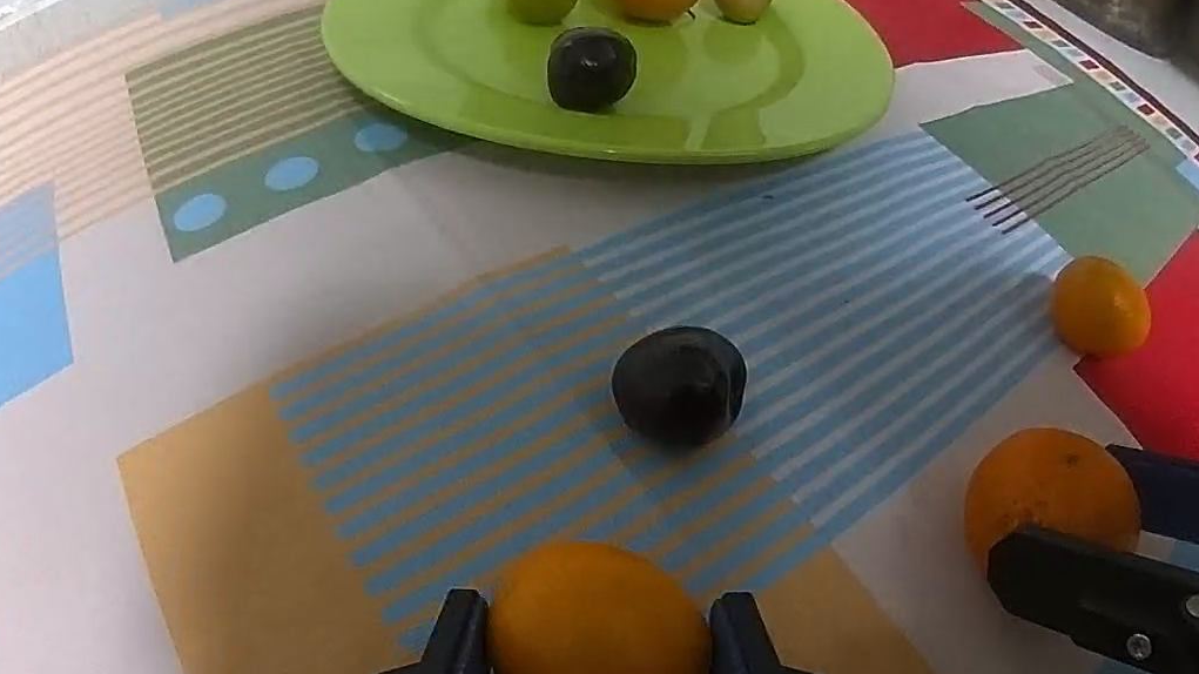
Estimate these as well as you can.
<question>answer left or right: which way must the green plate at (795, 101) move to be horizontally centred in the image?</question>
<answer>left</answer>
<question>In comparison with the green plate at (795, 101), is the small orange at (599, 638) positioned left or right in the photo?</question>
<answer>left</answer>
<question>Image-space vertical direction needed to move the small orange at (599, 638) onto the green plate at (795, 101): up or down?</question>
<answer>up</answer>
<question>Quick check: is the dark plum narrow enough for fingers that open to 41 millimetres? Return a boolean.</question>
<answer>true</answer>
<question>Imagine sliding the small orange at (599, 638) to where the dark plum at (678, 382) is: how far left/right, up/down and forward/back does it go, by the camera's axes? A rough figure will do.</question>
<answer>right 15 millimetres, up 39 millimetres, forward 39 millimetres</answer>
